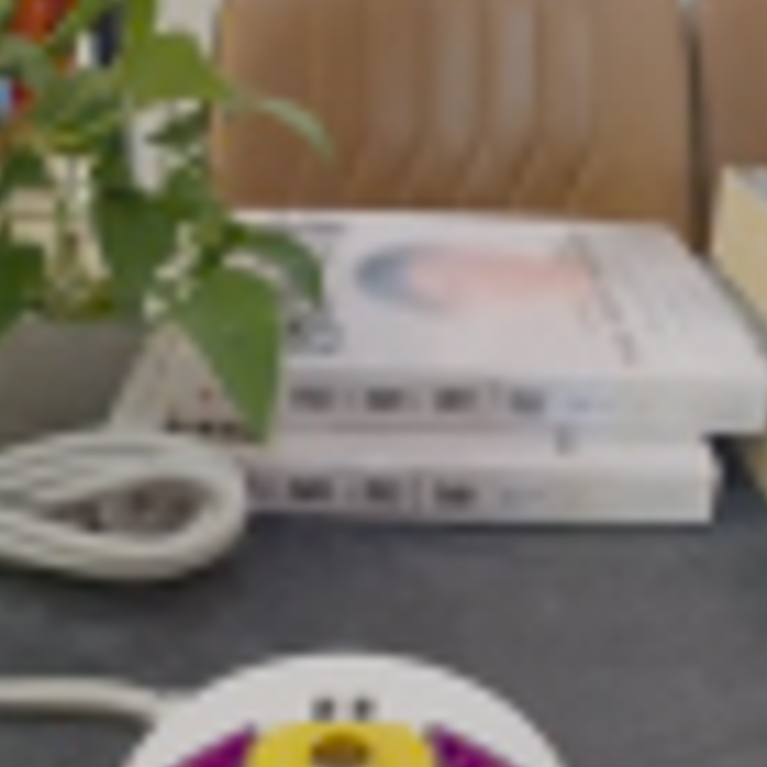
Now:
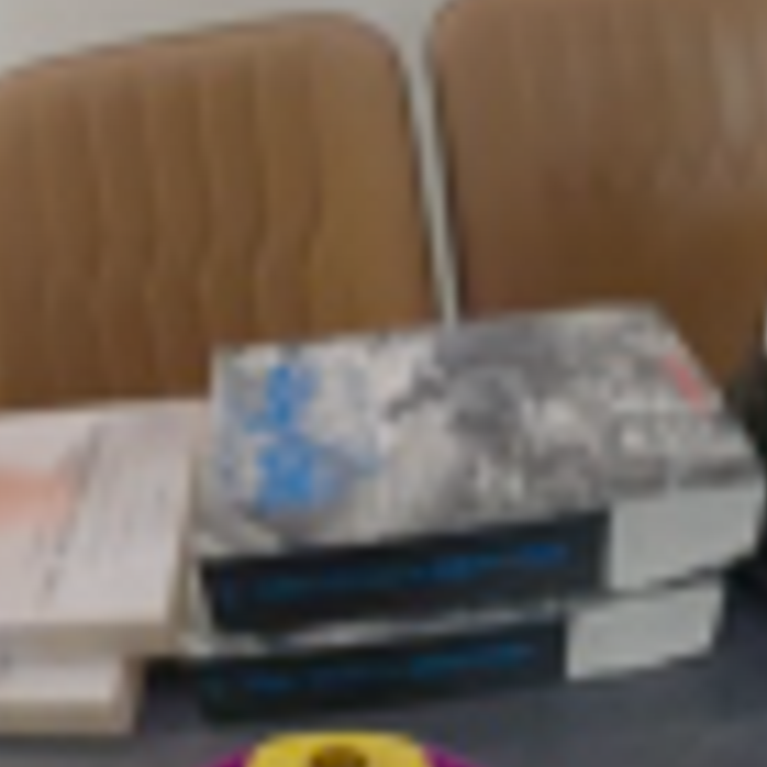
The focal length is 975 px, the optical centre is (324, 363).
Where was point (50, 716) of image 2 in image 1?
[627, 497]
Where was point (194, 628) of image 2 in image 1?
out of view
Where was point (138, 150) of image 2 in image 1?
[424, 47]
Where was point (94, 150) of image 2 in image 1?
[376, 39]
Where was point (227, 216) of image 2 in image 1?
[503, 131]
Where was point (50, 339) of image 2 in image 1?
hidden
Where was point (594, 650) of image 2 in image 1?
out of view
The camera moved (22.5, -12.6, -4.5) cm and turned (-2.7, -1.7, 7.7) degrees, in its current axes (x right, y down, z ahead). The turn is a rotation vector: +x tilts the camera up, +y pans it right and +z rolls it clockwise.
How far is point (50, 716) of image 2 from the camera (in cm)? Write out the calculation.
In image 1: (627, 497)
Lens distortion: too large to triangulate
Depth by eye ≈ 36.2 cm
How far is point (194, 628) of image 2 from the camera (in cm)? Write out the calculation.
In image 1: out of view, so can't triangulate
Depth by eye ≈ 35.6 cm
